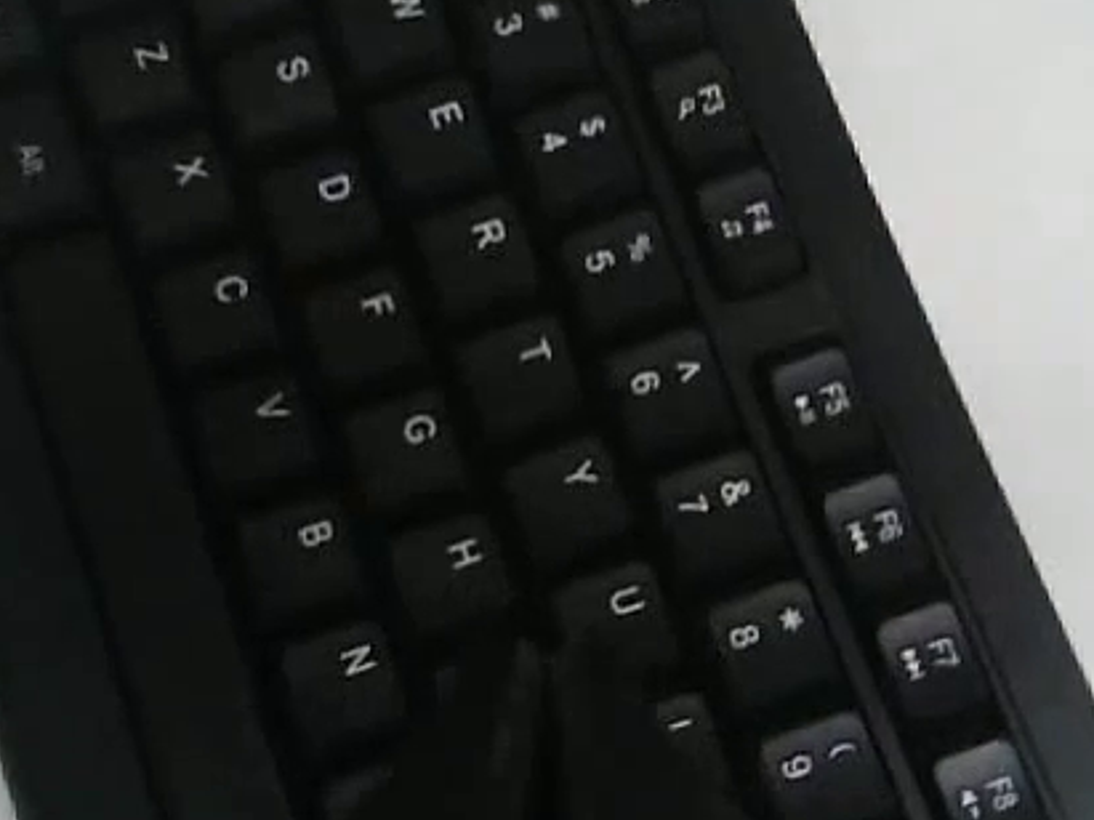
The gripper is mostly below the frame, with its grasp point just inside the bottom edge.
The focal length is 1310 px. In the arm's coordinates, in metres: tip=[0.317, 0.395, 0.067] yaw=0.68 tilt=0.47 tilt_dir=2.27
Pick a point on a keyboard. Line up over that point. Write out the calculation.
Keyboard: pixel (384, 264)
Where the gripper would land: (534, 737)
Offset right in the picture ≈ -0.022 m
Offset up in the picture ≈ 0.064 m
Picture right, in the arm's axes = (cos(yaw), sin(yaw)) = (cos(0.68), sin(0.68)) = (0.778, 0.629)
Picture up, in the arm's axes = (-sin(yaw), cos(yaw)) = (-0.629, 0.778)
Move = offset right × picture right + offset up × picture up = -0.022 × (0.778, 0.629) + 0.064 × (-0.629, 0.778) = (-0.057, 0.036) m
Goal = tip + move = (0.317, 0.395) + (-0.057, 0.036) = (0.260, 0.431) m
Distance to move = √((-0.057)² + 0.036²) = 0.067 m
Lined up before the move (within 0.02 m)? 0.067 ≥ 0.02, so no
